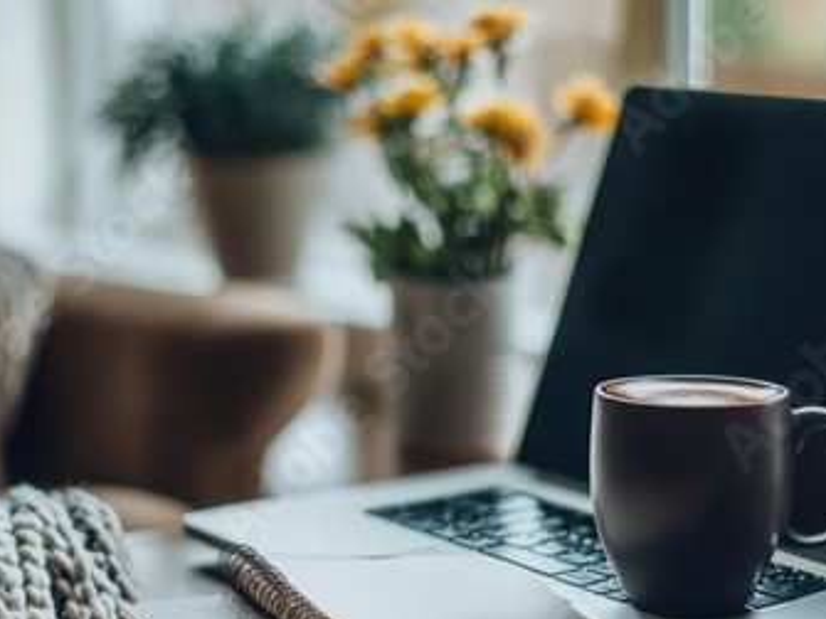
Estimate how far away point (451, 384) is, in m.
1.532
